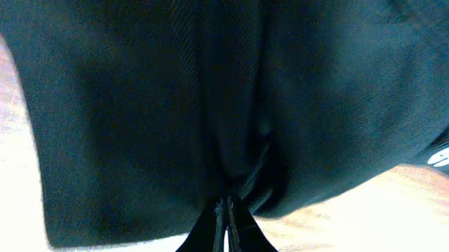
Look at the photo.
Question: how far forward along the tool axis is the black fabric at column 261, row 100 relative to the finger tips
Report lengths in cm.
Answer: 3.0

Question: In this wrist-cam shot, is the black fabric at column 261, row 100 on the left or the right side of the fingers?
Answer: right

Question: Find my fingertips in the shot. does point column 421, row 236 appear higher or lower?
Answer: lower

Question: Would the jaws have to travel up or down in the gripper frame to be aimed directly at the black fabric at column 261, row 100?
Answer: up

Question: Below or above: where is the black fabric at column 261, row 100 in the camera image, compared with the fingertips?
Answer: above

